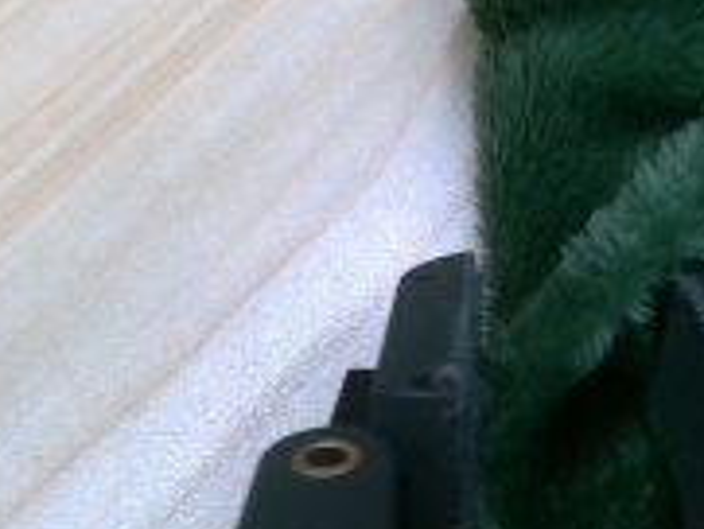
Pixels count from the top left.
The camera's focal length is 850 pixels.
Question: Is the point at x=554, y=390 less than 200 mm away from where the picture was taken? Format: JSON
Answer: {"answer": true}

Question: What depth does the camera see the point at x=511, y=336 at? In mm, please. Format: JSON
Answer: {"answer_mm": 86}

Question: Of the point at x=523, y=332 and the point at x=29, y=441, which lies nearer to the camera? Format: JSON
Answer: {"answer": "point at x=523, y=332"}

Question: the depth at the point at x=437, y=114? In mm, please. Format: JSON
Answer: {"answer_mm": 134}

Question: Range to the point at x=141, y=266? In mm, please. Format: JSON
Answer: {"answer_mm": 128}

